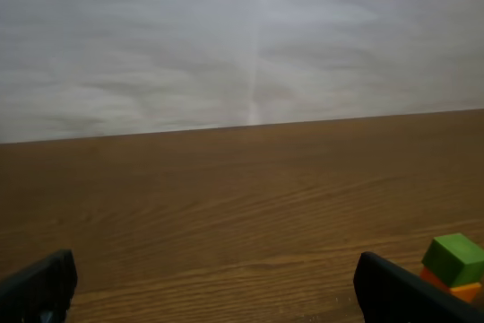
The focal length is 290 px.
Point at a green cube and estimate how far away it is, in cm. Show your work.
Pixel: (457, 260)
Opposite edges: (441, 280), (470, 240)
Span in pixels = √((470 - 441)² + (280 - 240)²) = 49 px
Actual span ≈ 3.8 cm
Distance from the camera = focal length × actual span / span in pixels = 290 × 3.8 / 49 = 22.5 cm
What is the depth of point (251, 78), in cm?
63.5
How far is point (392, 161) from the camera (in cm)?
54.0
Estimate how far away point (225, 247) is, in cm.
34.5
